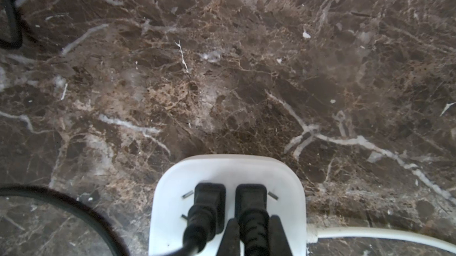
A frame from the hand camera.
[INFO] required lateral move for the black plug at <206, 214>: Left
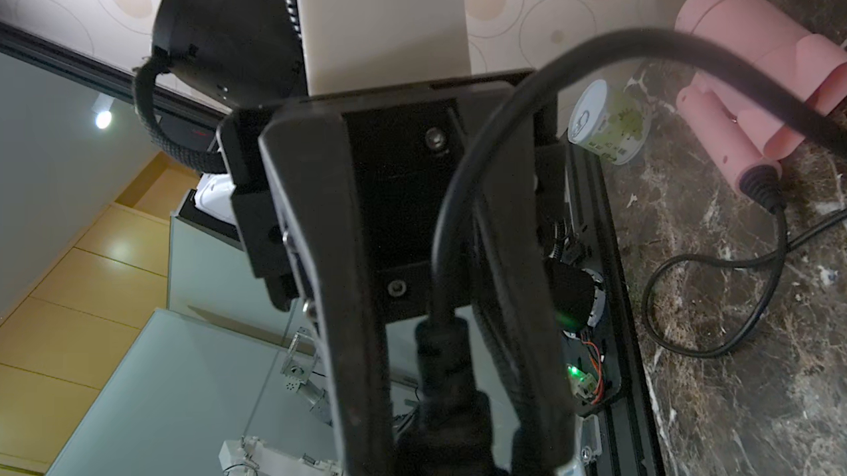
[INFO] required lateral move for the pink blow dryer: Right
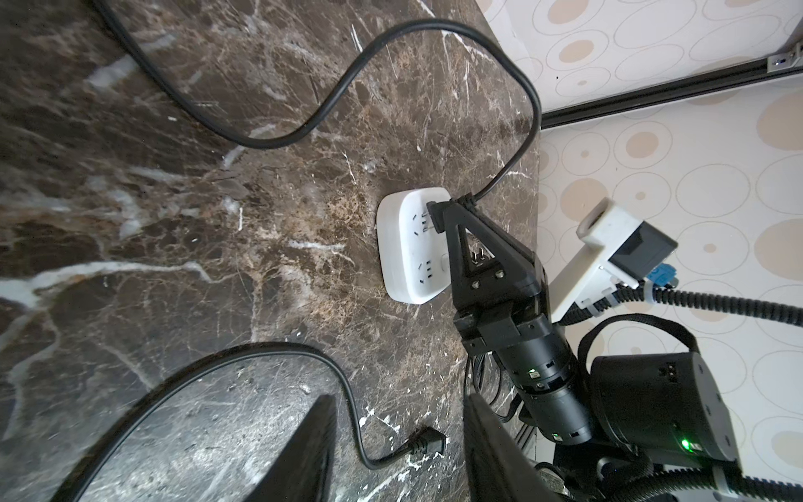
[INFO] required lateral move for the black plug at <428, 441>: Right
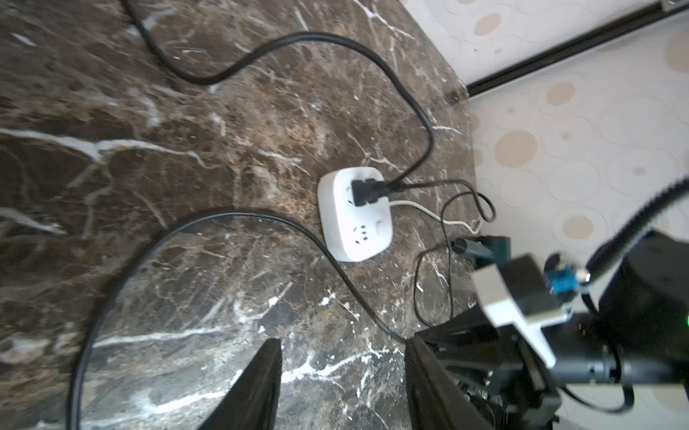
[INFO] required lateral move for the white square socket block: Right
